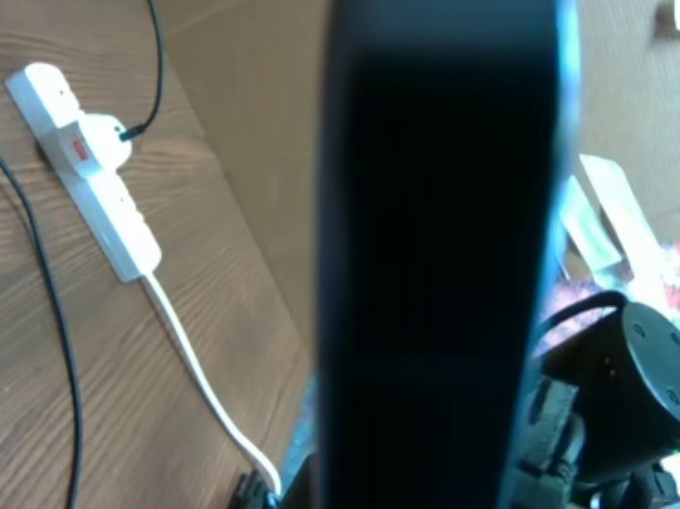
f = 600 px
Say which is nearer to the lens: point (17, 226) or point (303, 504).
point (303, 504)
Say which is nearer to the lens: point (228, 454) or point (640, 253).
point (228, 454)
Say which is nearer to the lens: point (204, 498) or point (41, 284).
point (41, 284)
